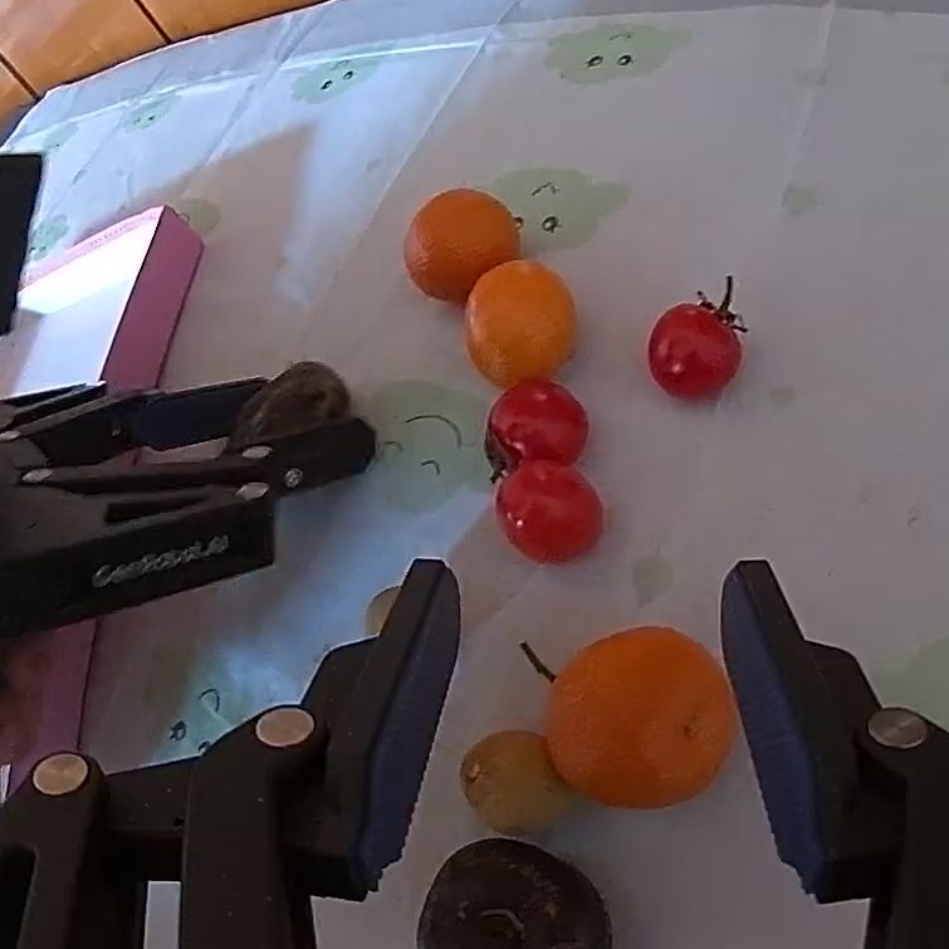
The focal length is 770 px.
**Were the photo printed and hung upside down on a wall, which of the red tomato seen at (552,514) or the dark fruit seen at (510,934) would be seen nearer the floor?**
the red tomato

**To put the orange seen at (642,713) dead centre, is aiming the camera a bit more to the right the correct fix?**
yes

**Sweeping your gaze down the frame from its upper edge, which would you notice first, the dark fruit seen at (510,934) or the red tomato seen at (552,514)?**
the red tomato

